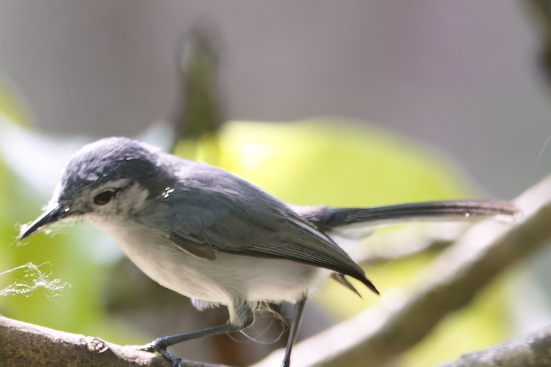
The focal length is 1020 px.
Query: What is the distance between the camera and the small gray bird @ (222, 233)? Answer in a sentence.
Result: Seen from the camera, the small gray bird @ (222, 233) lies at a depth of 21.8 cm.
